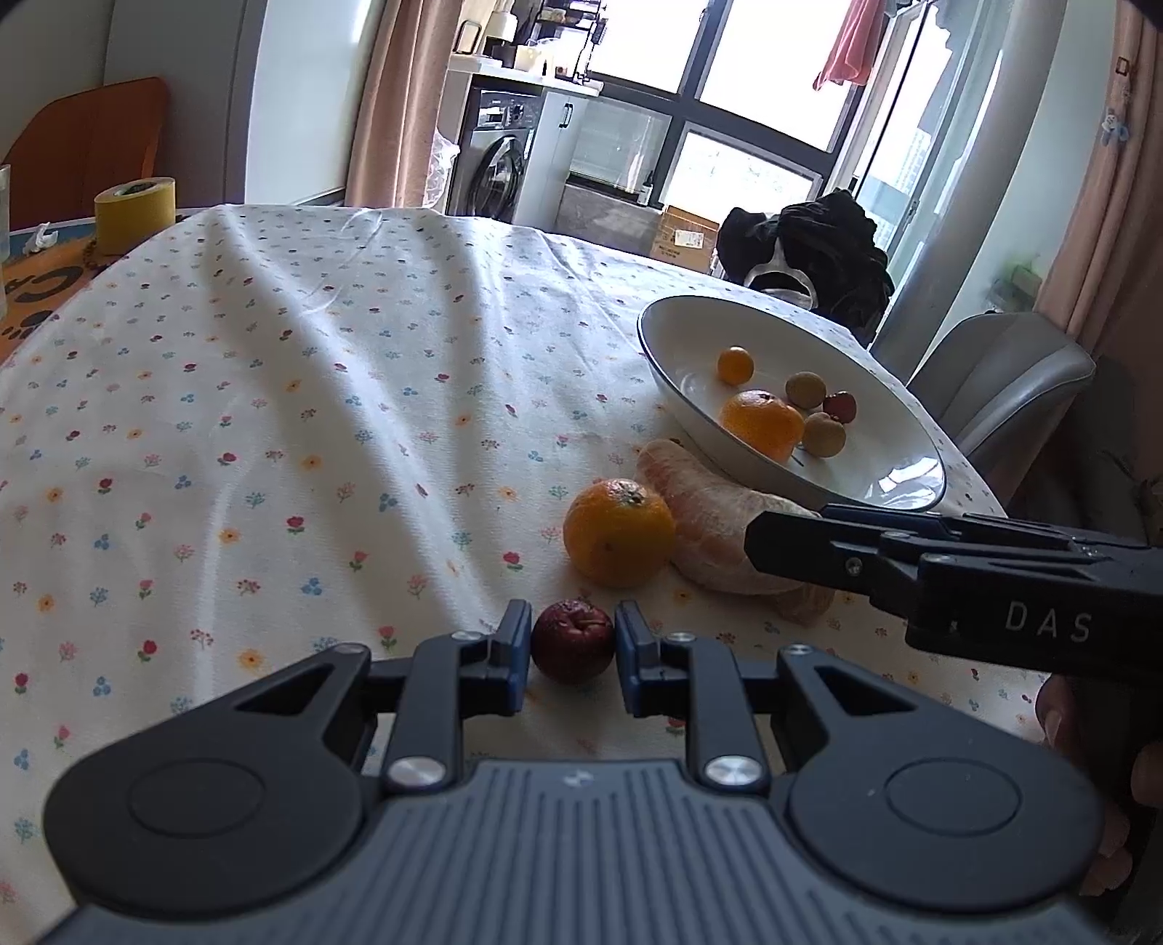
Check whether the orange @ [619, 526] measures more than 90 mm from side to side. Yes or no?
No.
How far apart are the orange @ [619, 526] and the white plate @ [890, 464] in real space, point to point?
~225 mm.
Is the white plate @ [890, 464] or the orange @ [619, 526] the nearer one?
The orange.
